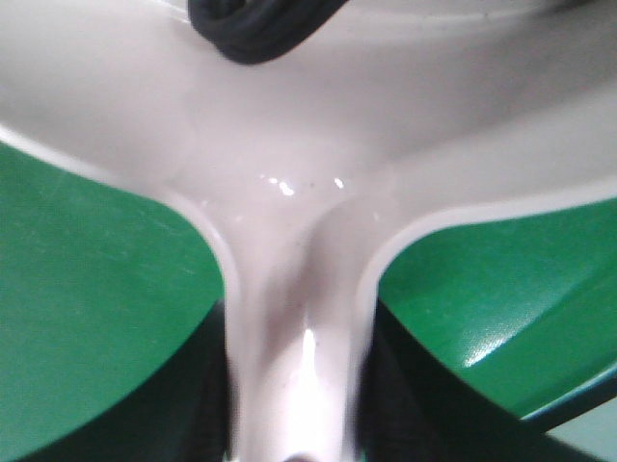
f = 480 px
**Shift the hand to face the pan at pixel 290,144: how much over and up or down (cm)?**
left: 0, up: 4

